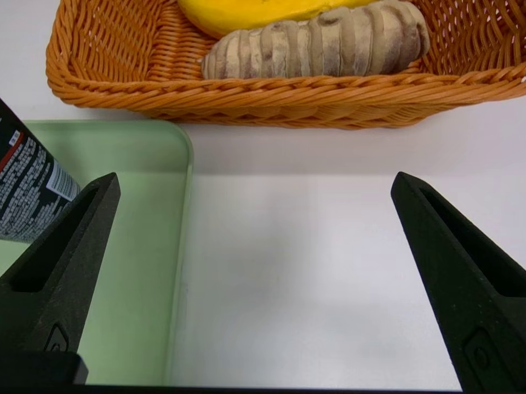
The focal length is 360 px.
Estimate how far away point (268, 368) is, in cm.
23.0
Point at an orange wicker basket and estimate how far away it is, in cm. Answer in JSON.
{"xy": [126, 45], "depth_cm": 28.9}
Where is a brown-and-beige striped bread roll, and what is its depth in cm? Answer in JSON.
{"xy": [365, 40], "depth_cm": 21.9}
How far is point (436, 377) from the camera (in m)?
0.22
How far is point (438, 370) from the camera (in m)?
0.22
